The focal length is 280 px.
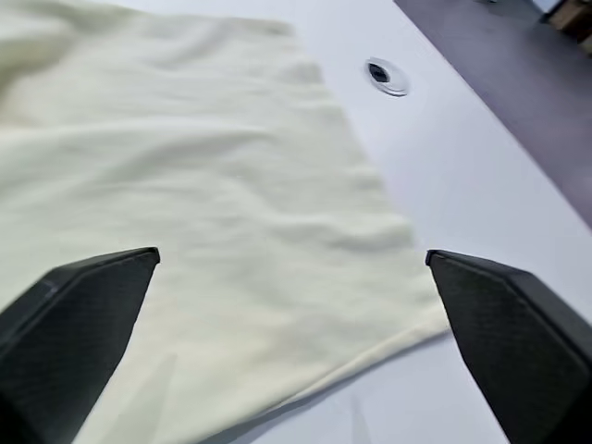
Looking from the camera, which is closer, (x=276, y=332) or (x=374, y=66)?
(x=276, y=332)

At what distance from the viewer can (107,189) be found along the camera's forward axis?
0.524ft

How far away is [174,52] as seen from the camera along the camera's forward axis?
229 mm

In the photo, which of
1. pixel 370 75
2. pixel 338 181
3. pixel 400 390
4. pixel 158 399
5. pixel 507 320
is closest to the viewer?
pixel 507 320

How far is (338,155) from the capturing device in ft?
0.779

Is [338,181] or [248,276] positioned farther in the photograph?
[338,181]

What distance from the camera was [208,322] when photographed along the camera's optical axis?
0.145m

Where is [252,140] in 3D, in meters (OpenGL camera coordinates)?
(-0.033, 0.075, -0.214)

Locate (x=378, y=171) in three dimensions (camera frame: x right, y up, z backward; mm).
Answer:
(73, 58, -245)

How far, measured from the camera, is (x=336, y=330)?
0.166 metres

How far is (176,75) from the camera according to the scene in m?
0.219

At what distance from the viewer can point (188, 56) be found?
0.232m

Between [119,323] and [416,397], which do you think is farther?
[416,397]

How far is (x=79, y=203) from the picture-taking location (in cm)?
15.1

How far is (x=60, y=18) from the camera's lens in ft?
0.656

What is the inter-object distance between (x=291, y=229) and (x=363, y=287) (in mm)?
61

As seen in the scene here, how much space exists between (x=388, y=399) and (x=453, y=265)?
11.1 centimetres

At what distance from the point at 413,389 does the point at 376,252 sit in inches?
3.45

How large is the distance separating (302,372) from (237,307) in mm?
49

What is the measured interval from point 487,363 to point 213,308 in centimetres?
12.1

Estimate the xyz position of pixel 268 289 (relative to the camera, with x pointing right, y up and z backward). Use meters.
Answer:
(-0.016, -0.030, -0.164)

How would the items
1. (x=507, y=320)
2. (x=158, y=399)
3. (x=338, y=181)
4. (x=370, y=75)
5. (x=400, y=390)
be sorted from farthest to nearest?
1. (x=370, y=75)
2. (x=338, y=181)
3. (x=400, y=390)
4. (x=158, y=399)
5. (x=507, y=320)

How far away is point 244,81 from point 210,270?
173mm
